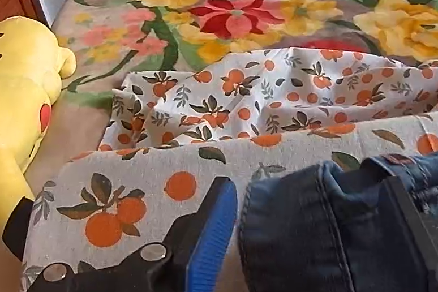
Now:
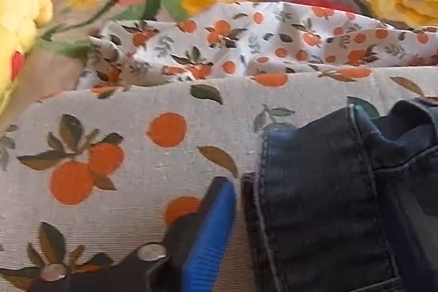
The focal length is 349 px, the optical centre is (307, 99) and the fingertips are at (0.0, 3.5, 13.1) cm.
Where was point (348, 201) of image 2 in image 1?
[314, 247]
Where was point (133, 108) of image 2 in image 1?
[152, 168]
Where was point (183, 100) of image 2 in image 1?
[192, 161]
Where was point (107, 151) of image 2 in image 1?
[132, 204]
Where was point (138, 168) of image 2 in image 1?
[158, 219]
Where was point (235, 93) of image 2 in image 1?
[236, 154]
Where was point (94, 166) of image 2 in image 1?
[121, 216]
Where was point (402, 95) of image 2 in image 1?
[381, 147]
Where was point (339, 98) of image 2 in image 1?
[324, 153]
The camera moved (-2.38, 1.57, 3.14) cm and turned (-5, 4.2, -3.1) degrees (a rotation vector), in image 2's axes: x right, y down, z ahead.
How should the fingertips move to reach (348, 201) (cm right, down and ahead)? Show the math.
In image 1: (314, 247)
Lens distortion: significant, but it mostly cancels in the depth
Without the rotation = (314, 247) rotated by (5, -4.2, 3.1) degrees = (282, 212)
Parallax in x = 282 - 348 = -66 px
Pixels from centre = 282 - 307 = -25 px
Depth = (focal length × move right - pixels from centre × move ahead) / parallax = (349 × (-2.38) - (-25) × 3.14) / (-66) = (-830.62 - (-78.5)) / (-66) = -752.12 / (-66) = 11.4 cm
Right of the camera = (x - centre x) × depth / focal length = (348 - 307) × 11.4 / 349 = 1.3 cm
Down from the camera = (y - centre y) × depth / focal length = (201 - 99) × 11.4 / 349 = 3.3 cm
From the fingertips = (right, down, depth) - fingertips = (1.3, 3.3, 11.4) - (0.0, 3.5, 13.1) = (1.3, -0.2, -1.7) cm
Is that point where the fingertips would close? yes
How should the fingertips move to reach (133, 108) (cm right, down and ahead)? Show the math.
In image 1: (152, 168)
Lens distortion: too large to triangulate
Estimated depth ≈ 16.7 cm
Right of the camera ≈ -9.1 cm
Down from the camera ≈ 0.5 cm
From the fingertips = (right, down, depth) - fingertips = (-9.1, 0.5, 16.7) - (0.0, 3.5, 13.1) = (-9.1, -3.0, 3.6) cm
Is that point where the fingertips would close? no
